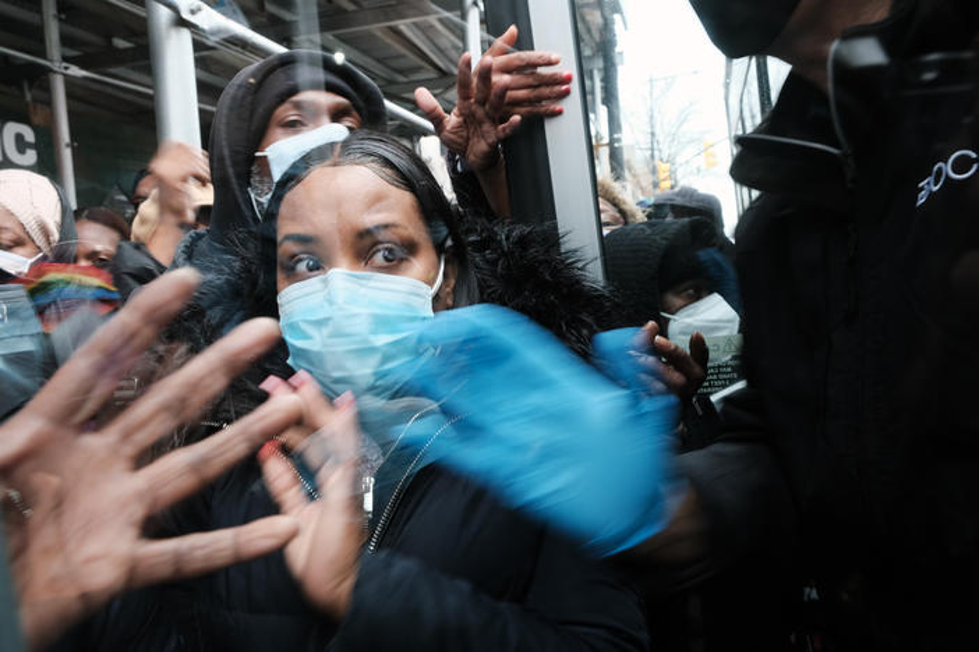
Q: Along the viewing direction, how far away is the fur-trimmed hood?
[1] 56.7cm
[2] 90.5cm
A: 2
Q: Tell me the distance from the viewpoint to the light blue face mask at 356,329.
[1] 42.7cm
[2] 80.4cm
A: 2
